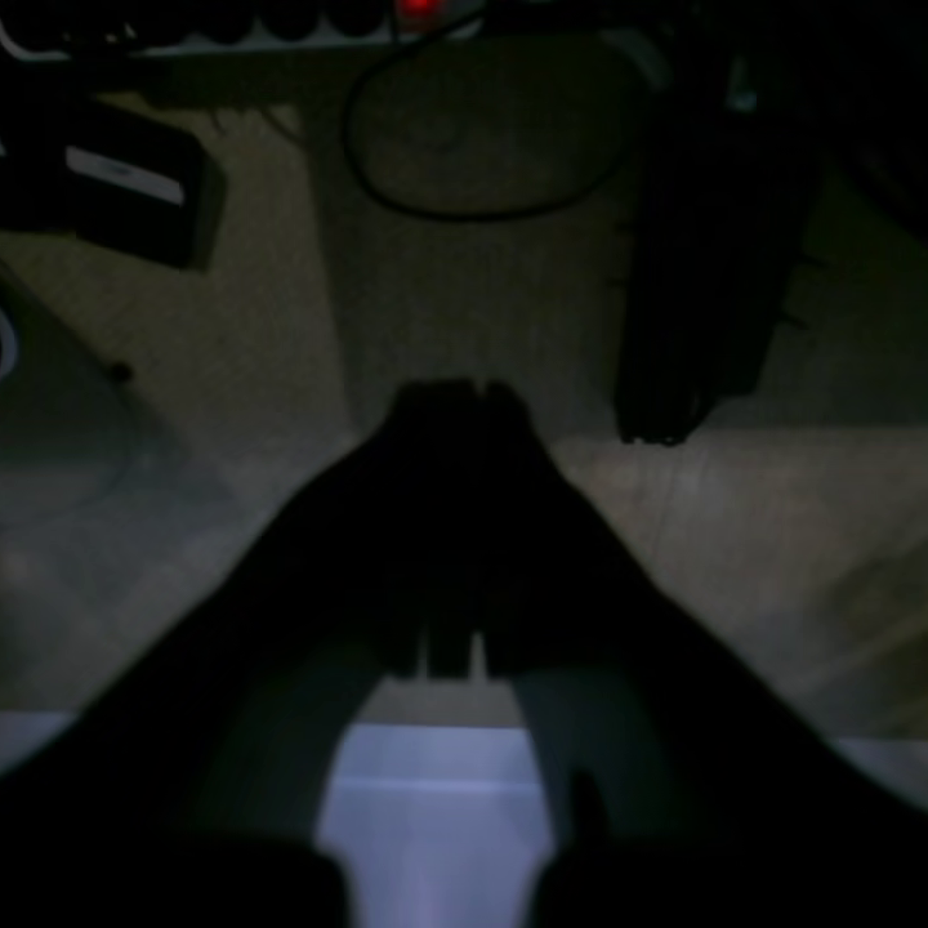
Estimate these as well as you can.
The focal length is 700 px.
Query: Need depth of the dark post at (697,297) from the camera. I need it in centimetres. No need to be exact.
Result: about 55 centimetres
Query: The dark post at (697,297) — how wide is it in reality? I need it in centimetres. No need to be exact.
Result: about 12 centimetres
